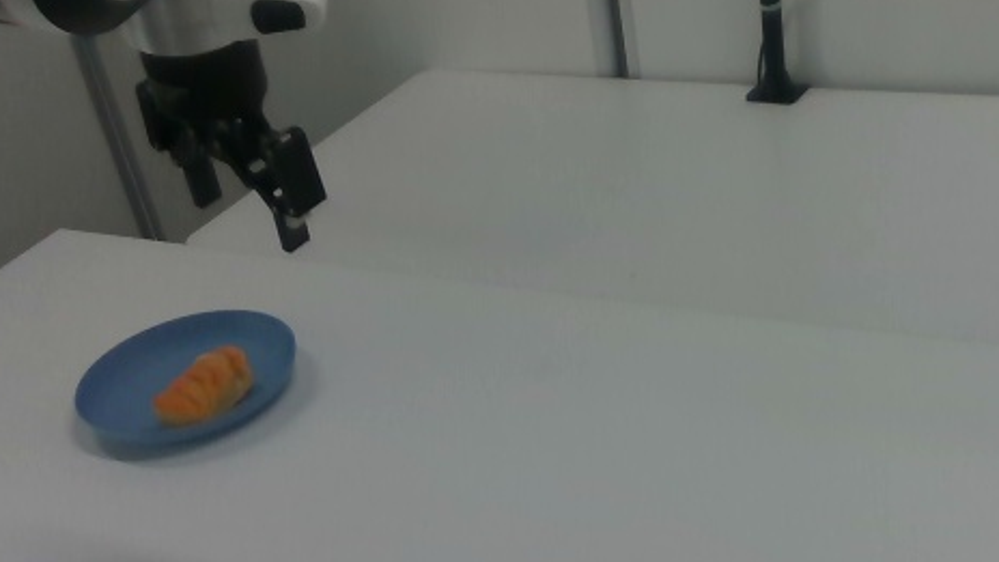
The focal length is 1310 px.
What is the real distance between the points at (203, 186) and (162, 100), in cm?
12.5
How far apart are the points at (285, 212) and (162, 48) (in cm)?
14.6
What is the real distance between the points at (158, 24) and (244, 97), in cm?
7.9
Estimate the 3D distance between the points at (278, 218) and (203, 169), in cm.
9.3
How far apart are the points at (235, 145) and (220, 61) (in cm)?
7.2
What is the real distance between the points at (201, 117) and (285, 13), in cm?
9.5
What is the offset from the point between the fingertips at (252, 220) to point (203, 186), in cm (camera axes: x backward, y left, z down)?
-0.4, 3.8, -2.6
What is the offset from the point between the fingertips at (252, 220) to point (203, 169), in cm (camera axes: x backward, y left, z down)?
0.3, 3.6, -3.8
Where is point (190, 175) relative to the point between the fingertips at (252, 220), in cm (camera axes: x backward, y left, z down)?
1.1, 4.3, -3.2
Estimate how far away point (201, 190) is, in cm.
98.3
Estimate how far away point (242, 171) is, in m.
0.906
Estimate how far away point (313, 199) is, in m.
0.916
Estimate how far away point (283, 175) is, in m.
0.888
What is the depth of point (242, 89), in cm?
86.8
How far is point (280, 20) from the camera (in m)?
0.834
